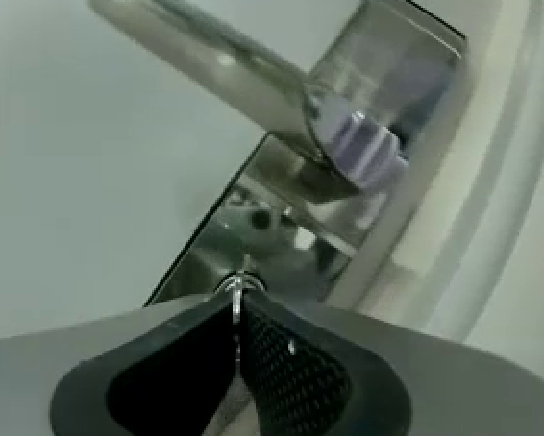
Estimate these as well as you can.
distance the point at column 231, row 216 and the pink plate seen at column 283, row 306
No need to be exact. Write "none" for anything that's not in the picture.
none
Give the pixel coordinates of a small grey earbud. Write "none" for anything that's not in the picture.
none
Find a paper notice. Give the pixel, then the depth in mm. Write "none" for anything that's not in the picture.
none
Give the 3D distance separating the point at column 296, row 43 and the point at column 268, row 6. No need to be exact.
32 millimeters or so.
Find the lock plate and give the pixel. Write "none" for anything that's not in the picture.
column 264, row 214
